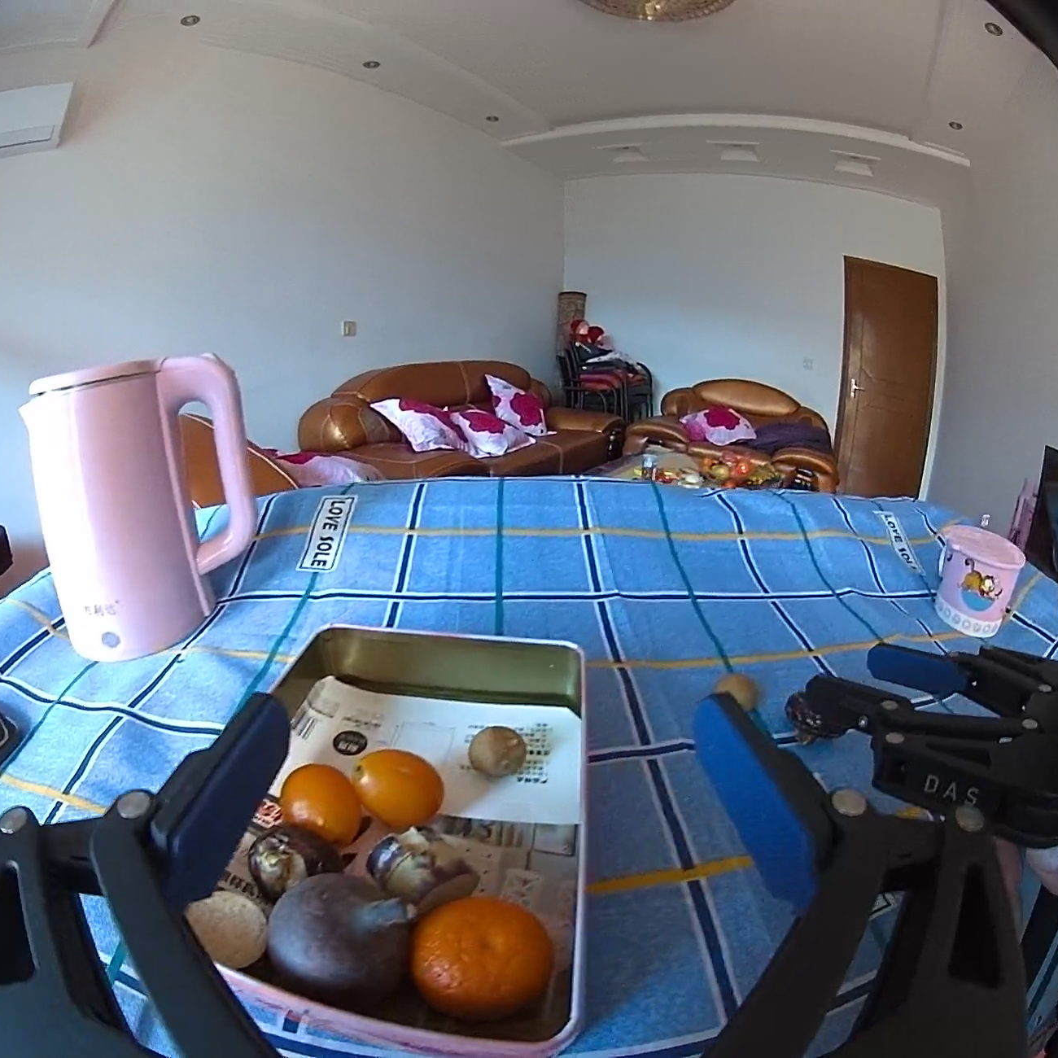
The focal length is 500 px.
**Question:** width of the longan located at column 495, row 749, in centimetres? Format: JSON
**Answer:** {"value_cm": 2.8}

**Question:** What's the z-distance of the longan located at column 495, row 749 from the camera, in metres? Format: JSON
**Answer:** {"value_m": 0.226}

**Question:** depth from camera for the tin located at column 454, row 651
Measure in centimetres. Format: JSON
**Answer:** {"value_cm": 26.9}

